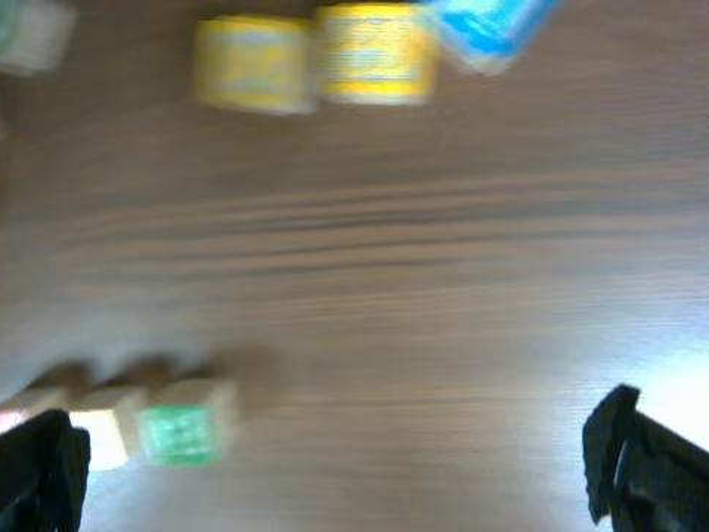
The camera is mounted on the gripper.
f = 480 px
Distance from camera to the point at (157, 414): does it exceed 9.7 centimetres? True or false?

true

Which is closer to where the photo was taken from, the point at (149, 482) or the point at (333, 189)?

the point at (333, 189)

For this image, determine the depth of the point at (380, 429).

24.0 centimetres

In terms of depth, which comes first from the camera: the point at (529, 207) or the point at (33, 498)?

the point at (33, 498)

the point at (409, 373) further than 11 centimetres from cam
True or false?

true

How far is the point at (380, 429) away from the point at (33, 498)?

19.0 centimetres

